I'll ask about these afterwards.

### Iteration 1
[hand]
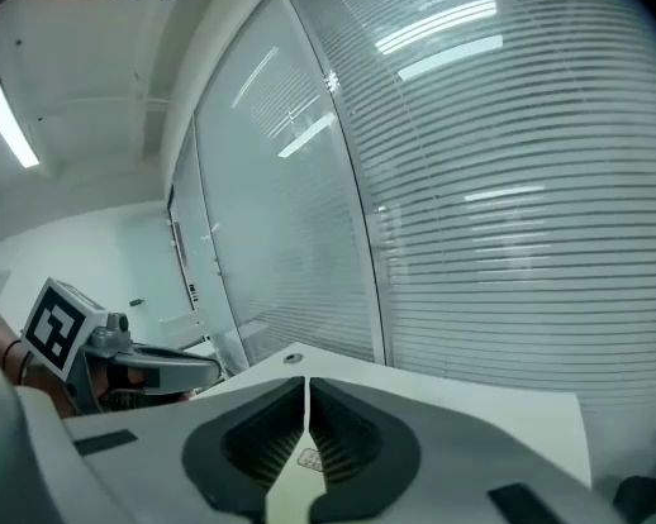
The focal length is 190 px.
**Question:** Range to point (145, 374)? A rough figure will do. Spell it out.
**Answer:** ten centimetres

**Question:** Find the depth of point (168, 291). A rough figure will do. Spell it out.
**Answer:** two hundred nineteen centimetres

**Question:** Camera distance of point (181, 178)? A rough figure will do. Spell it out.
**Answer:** one hundred forty-seven centimetres

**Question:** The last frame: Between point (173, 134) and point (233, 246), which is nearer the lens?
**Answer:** point (233, 246)

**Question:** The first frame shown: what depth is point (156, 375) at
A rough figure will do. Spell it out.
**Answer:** ten centimetres


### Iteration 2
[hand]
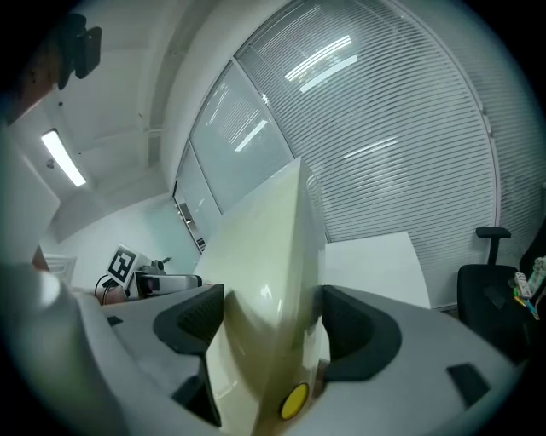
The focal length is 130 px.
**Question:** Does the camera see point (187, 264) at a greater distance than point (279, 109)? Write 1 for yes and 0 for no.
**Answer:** 1

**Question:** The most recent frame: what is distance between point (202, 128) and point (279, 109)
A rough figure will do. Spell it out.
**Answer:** ninety-five centimetres

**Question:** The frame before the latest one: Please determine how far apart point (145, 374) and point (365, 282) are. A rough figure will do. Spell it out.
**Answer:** forty-five centimetres

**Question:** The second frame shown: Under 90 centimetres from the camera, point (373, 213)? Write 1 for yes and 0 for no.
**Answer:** 1

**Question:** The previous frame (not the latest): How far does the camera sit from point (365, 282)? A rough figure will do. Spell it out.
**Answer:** forty-seven centimetres

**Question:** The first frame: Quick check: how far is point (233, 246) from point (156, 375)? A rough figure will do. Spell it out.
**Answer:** ninety-three centimetres

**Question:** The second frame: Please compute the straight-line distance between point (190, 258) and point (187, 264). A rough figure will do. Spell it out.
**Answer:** sixteen centimetres

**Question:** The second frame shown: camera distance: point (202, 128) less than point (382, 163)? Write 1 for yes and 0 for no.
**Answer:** 0

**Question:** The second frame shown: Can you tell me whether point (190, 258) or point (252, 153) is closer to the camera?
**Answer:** point (252, 153)

